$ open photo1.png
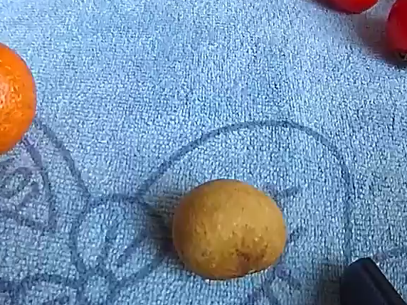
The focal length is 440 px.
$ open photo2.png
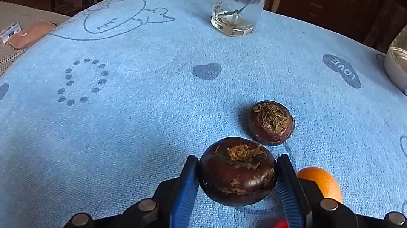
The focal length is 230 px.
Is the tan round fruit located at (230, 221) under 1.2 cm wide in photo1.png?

No.

